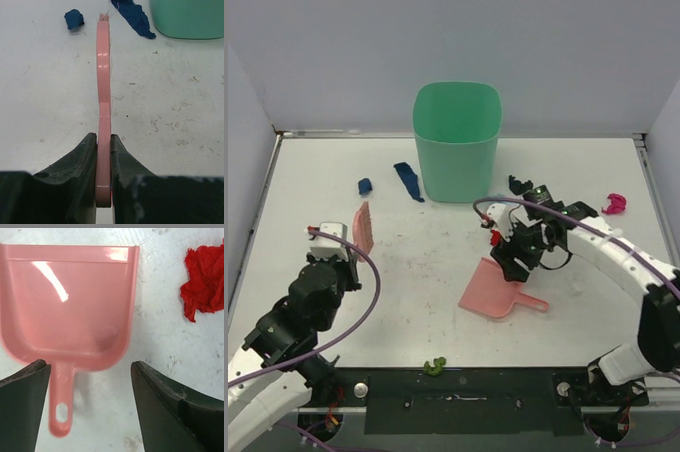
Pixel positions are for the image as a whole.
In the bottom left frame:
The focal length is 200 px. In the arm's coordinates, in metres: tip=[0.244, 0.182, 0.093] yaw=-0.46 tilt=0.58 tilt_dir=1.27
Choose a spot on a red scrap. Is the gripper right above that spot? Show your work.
Red scrap: at (209, 279)
Going straight down, the gripper lands at: (97, 333)
Gap right in the picture: about 0.109 m
Gap up in the picture: about 0.060 m
Picture right, in the arm's axes = (cos(yaw), sin(yaw)) = (cos(-0.46), sin(-0.46)) = (0.896, -0.444)
Picture up, in the arm's axes = (-sin(yaw), cos(yaw)) = (0.444, 0.896)
Move = gap right * picture right + gap up * picture up = 0.109 * (0.896, -0.444) + 0.060 * (0.444, 0.896) = (0.124, 0.005) m
Target = tip + move = (0.244, 0.182) + (0.124, 0.005) = (0.368, 0.187) m
Length of the move = sqrt(0.124^2 + 0.005^2) = 0.124 m
Lined up (within 0.02 m)? 0.124 >= 0.02, so no
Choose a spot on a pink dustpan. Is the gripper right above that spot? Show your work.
Pink dustpan: at (69, 307)
Going straight down, the gripper lands at: (97, 333)
Gap right in the picture: about -0.031 m
Gap up in the picture: about 0.029 m
Picture right, in the arm's axes = (cos(yaw), sin(yaw)) = (cos(-0.46), sin(-0.46)) = (0.896, -0.444)
Picture up, in the arm's axes = (-sin(yaw), cos(yaw)) = (0.444, 0.896)
Move = gap right * picture right + gap up * picture up = -0.031 * (0.896, -0.444) + 0.029 * (0.444, 0.896) = (-0.015, 0.040) m
Target = tip + move = (0.244, 0.182) + (-0.015, 0.040) = (0.229, 0.222) m
Length of the move = sqrt((-0.015)^2 + 0.040^2) = 0.043 m
Lined up (within 0.02 m)? 0.043 >= 0.02, so no
